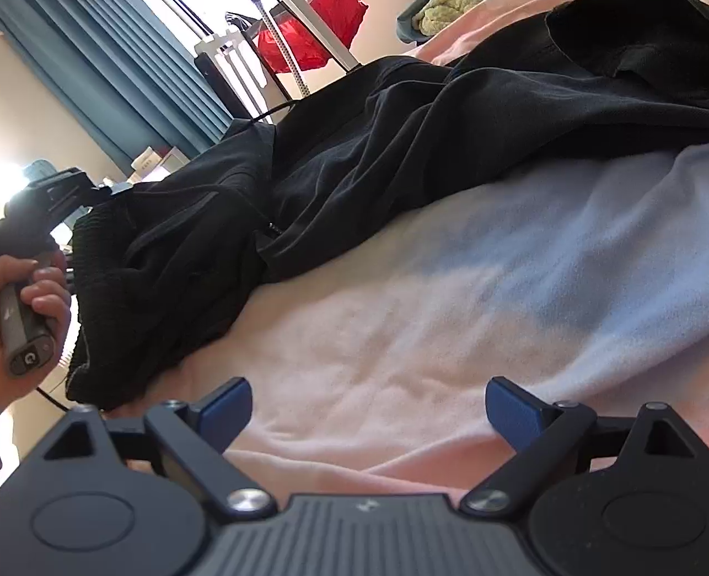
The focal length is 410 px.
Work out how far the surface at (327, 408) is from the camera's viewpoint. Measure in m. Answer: 0.214
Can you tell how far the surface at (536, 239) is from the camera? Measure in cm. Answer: 19.5
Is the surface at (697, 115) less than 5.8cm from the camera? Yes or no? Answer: No.
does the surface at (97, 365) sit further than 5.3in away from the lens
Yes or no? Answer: Yes.
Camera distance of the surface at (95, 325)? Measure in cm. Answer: 30.1
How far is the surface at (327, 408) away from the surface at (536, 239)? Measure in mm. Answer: 142
